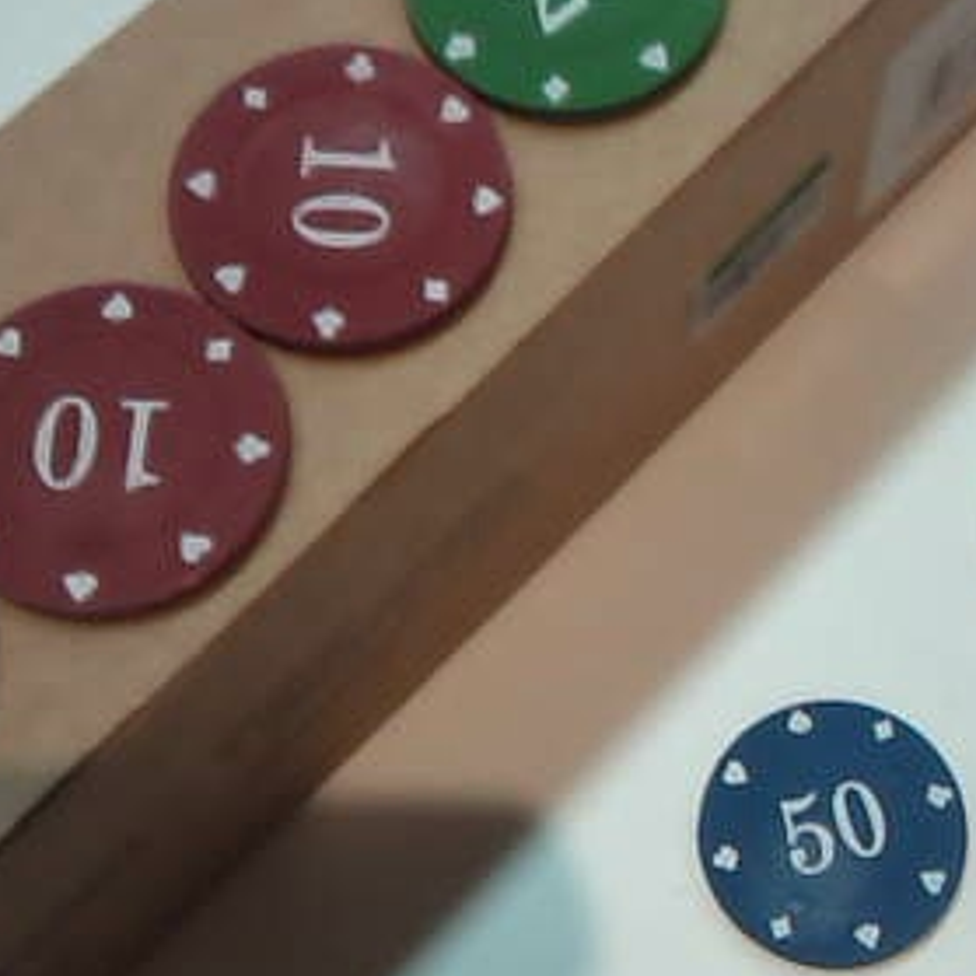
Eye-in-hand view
Q: Depth reading at the rectangular box @ (320, 652)?
[a] 0.10 m
[b] 0.19 m
A: b
Q: How wide does the hand have to open to take the blue chip @ (837, 834)?
[a] 0.04 m
[b] 0.08 m
A: a
Q: Q: distance between the rectangular box @ (320, 652) and the blue chip @ (837, 834)?
[a] 0.08 m
[b] 0.15 m
[c] 0.27 m
[d] 0.49 m
A: a
Q: distance from camera to the blue chip @ (837, 834)?
[a] 0.23 m
[b] 0.46 m
[c] 0.91 m
A: a
